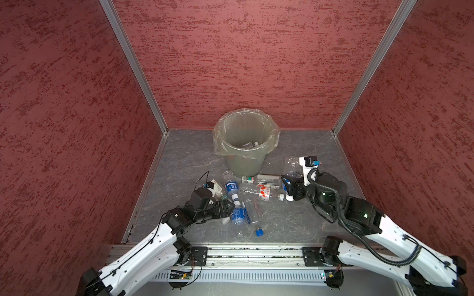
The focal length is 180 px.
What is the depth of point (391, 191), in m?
0.806
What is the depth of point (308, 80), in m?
0.976
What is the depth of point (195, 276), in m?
0.714
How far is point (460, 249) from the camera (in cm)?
55.3
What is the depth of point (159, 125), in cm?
121.5
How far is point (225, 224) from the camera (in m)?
0.834
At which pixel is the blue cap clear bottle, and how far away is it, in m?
(252, 207), 0.867 m
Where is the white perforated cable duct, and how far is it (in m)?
(189, 274), 0.725 m
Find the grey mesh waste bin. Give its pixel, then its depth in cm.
(245, 137), 100.8 cm
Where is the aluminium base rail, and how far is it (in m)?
(276, 257), 0.770 m
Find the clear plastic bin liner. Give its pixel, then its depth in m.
(239, 133), 1.023 m
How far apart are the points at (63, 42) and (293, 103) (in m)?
1.028
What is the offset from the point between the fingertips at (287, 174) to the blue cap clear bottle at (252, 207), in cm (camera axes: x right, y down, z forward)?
-12.3, 19.4, 20.2
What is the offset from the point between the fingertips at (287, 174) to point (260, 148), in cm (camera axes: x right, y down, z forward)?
-8.9, -9.4, 11.6
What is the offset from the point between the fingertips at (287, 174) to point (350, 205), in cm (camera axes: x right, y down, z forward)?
12.4, 5.6, -18.2
